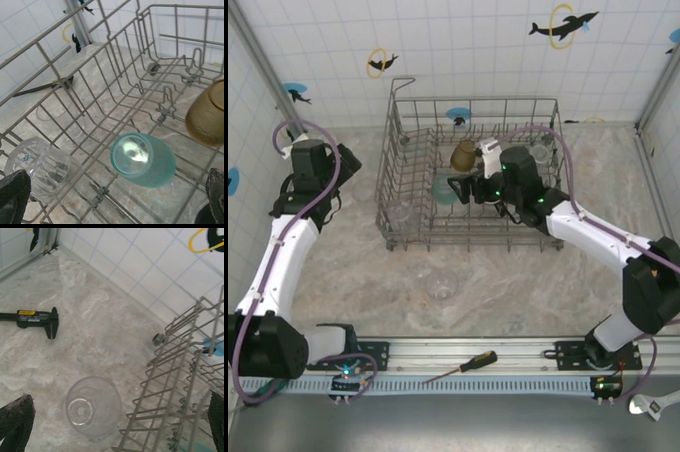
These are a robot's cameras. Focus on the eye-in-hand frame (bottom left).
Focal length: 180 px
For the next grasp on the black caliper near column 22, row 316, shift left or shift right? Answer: Left for the black caliper near column 22, row 316.
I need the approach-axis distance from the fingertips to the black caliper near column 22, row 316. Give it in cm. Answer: Estimated 25.7 centimetres.
